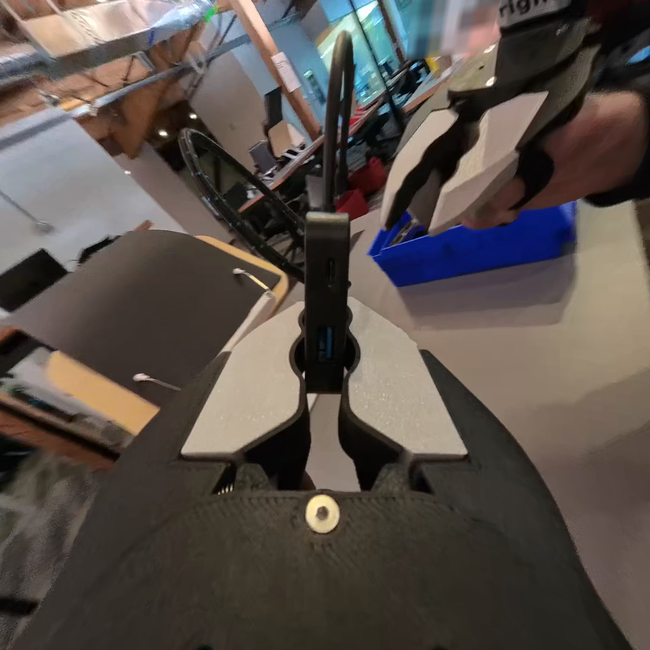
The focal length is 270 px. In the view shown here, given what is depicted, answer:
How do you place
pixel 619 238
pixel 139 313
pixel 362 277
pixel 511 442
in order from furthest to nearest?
1. pixel 362 277
2. pixel 139 313
3. pixel 619 238
4. pixel 511 442

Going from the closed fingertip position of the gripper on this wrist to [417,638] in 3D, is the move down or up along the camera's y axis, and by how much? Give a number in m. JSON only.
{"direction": "down", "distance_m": 0.052}

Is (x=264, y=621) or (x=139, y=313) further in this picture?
(x=139, y=313)

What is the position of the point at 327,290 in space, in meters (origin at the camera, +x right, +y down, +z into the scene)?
(0.001, -0.011, 0.089)

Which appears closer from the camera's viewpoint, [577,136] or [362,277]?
[577,136]

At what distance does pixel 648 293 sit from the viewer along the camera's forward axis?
0.966 feet

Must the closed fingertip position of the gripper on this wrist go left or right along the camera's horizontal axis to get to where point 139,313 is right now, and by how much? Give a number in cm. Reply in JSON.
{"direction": "left", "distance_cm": 30.5}

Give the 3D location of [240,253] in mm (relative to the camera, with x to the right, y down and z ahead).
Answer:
(-164, -140, 532)

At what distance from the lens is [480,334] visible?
380 millimetres

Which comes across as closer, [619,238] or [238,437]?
[238,437]

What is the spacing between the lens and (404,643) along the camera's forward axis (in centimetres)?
3.6

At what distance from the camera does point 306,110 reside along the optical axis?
407.7 centimetres

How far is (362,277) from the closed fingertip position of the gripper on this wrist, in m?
0.566

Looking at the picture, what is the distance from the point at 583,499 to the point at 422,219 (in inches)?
10.34

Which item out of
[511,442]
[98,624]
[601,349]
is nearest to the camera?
[98,624]

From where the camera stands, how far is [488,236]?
0.398m

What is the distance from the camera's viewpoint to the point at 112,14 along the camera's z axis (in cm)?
268.0

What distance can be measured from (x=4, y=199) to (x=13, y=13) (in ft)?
6.286

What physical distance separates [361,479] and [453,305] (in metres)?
0.301

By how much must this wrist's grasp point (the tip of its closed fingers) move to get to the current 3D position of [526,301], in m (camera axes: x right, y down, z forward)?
(0.276, -0.022, 0.230)

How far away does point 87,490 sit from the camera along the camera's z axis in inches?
96.06

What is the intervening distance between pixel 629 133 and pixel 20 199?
17.002ft

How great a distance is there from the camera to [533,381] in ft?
0.994

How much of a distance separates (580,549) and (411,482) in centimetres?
26.3

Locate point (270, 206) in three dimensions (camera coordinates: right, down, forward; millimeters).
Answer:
(-546, -1185, 2724)

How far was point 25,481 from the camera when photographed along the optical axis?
3.796 m

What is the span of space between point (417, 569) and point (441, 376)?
2.01 inches
